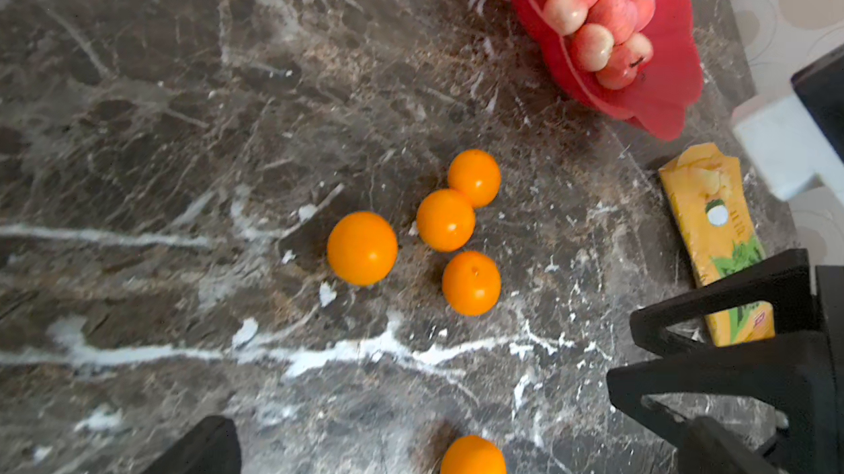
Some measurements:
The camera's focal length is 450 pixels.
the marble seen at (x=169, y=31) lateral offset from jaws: left 0.13 metres
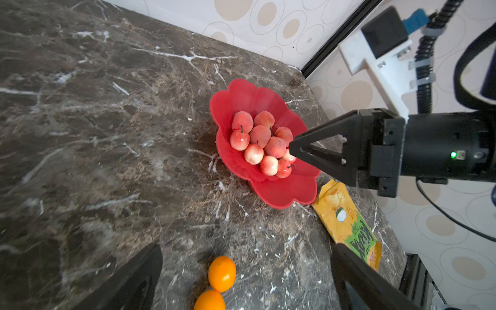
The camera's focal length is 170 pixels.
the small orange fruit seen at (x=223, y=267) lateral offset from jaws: left 0.03 metres
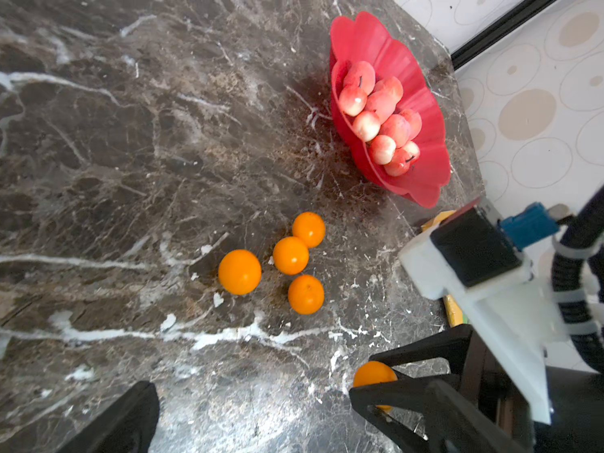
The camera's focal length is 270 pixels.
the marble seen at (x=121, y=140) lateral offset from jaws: left 0.12 metres
